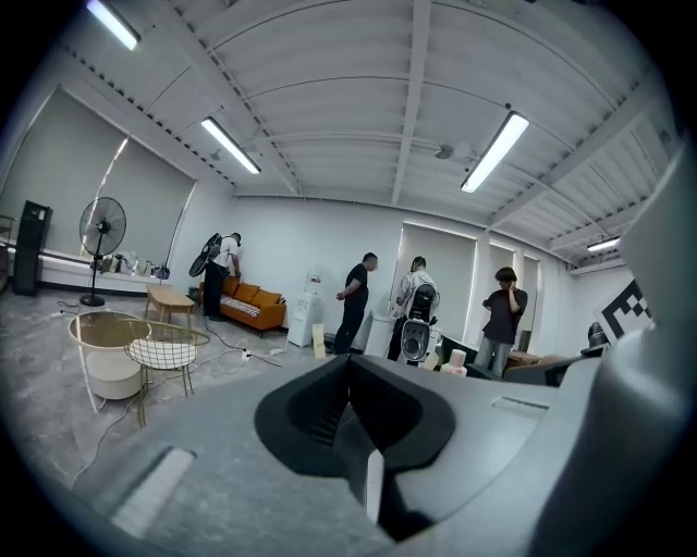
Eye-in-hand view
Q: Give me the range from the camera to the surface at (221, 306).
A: Its depth is about 98 in.
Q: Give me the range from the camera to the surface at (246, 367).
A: Its depth is about 58 in.
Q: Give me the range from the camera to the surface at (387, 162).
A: Its depth is about 81 in.
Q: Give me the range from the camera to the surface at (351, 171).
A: Its depth is about 96 in.
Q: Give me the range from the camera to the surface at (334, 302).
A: Its depth is about 115 in.
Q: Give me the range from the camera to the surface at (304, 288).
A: Its depth is about 109 in.
